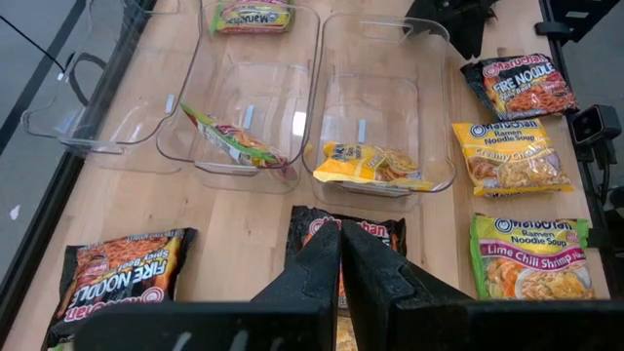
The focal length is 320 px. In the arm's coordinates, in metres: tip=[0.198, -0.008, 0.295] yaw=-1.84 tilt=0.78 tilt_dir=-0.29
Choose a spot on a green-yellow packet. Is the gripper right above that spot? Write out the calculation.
Green-yellow packet: at (239, 144)
Spot straight below the gripper: (320, 299)
Error right in the image ≈ -0.085 m
Error up in the image ≈ 0.138 m
Image right, in the arm's axes = (cos(yaw), sin(yaw)) = (cos(-1.84), sin(-1.84)) = (-0.266, -0.964)
Image up, in the arm's axes = (-sin(yaw), cos(yaw)) = (0.964, -0.266)
Move = error right × image right + error up × image up = -0.085 × (-0.266, -0.964) + 0.138 × (0.964, -0.266) = (0.156, 0.045) m
New position = tip + move = (0.198, -0.008) + (0.156, 0.045) = (0.354, 0.037) m
Distance to move = √(0.156² + 0.045²) = 0.162 m
Lined up (within 0.02 m)? 0.162 ≥ 0.02, so no
